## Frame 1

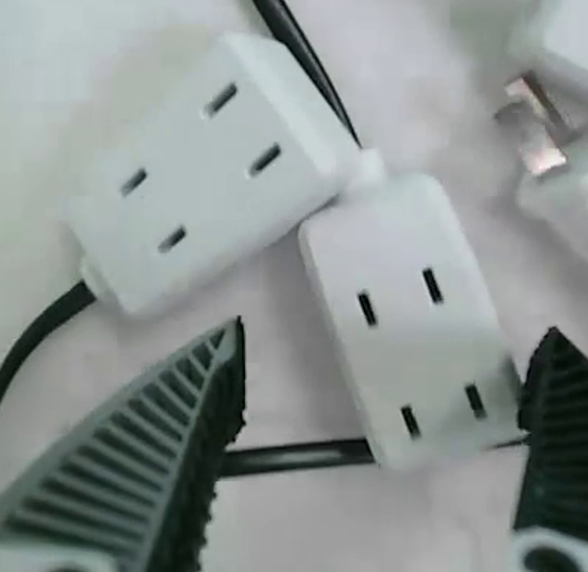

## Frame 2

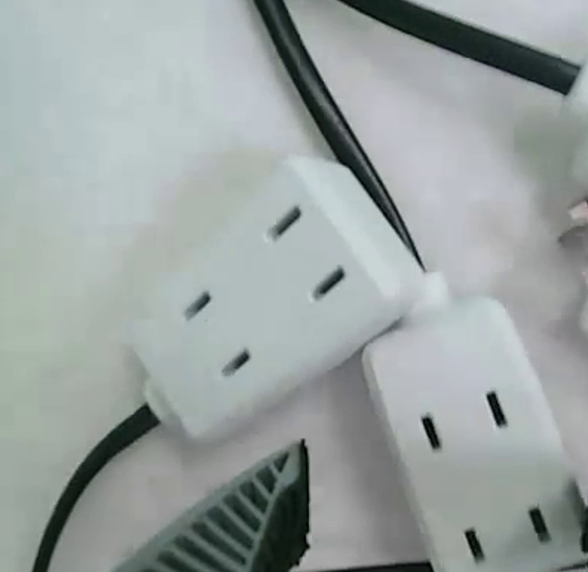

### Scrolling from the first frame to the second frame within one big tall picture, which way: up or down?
up

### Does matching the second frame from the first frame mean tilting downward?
no

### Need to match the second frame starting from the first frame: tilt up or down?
up

